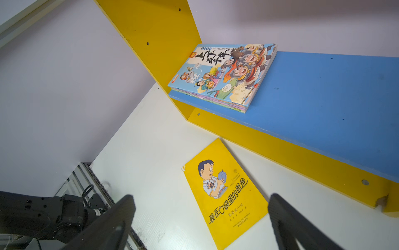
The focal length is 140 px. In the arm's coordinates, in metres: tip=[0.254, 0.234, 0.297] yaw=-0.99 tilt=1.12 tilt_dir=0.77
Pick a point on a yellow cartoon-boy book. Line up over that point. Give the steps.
Yellow cartoon-boy book: pixel (224, 195)
Where the gripper would land: (244, 223)
Offset right in the image: about -0.038 m
Offset up in the image: about 0.055 m
Image right, in the arm's axes = (cos(yaw), sin(yaw)) = (cos(-0.99), sin(-0.99)) = (0.549, -0.836)
Image up, in the arm's axes = (-sin(yaw), cos(yaw)) = (0.836, 0.549)
Move = offset right * image right + offset up * image up = -0.038 * (0.549, -0.836) + 0.055 * (0.836, 0.549) = (0.025, 0.062) m
Target = tip + move = (0.254, 0.234) + (0.025, 0.062) = (0.279, 0.296) m
Length of the move = sqrt(0.025^2 + 0.062^2) = 0.067 m
Already lined up (within 0.02 m)? 0.067 >= 0.02, so no
